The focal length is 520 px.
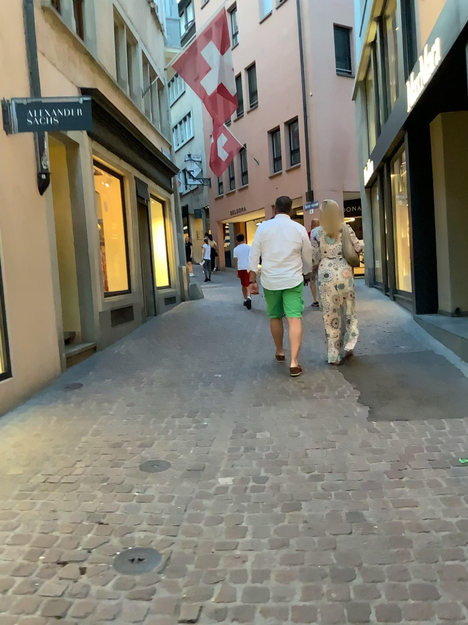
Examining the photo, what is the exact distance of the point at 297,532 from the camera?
2.36 metres

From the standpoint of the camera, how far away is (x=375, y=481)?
2764 mm

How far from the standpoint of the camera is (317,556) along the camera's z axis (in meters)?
2.16

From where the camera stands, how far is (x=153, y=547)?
2346 millimetres

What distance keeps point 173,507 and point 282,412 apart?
1.56 metres

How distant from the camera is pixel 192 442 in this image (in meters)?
3.58

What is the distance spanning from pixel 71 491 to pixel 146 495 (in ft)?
1.49

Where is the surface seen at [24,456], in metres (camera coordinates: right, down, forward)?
(-1.41, 1.02, 3.49)

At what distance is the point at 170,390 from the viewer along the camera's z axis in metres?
4.91

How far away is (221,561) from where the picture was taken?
2.20 m

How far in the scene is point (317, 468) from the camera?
300 centimetres

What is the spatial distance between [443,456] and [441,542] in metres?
0.88

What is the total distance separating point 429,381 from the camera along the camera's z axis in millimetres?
4441

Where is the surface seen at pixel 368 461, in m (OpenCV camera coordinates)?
(0.79, 0.91, 3.02)

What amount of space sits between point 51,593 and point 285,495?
3.95ft

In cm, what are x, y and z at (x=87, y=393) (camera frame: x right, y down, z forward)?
(-140, 84, 498)
